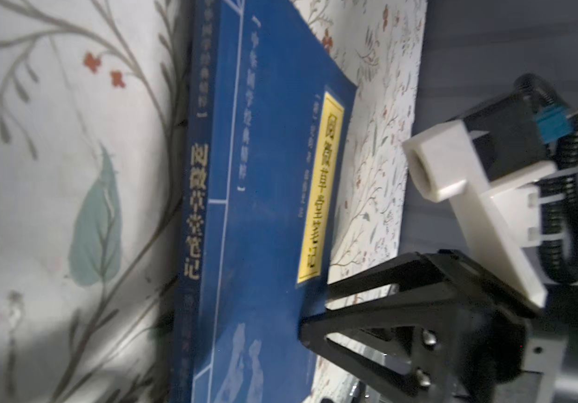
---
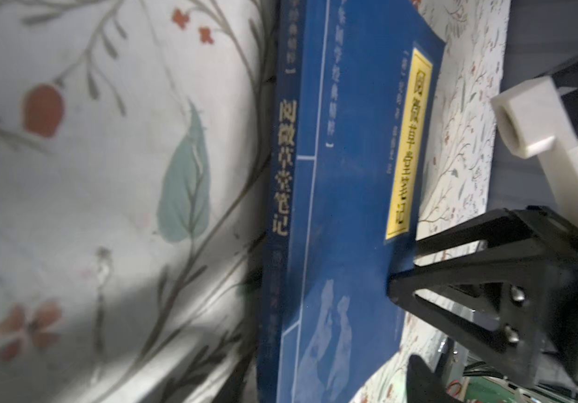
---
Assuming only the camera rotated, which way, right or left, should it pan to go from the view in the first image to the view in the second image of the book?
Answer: Left
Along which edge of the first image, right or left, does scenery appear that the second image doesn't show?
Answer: Right
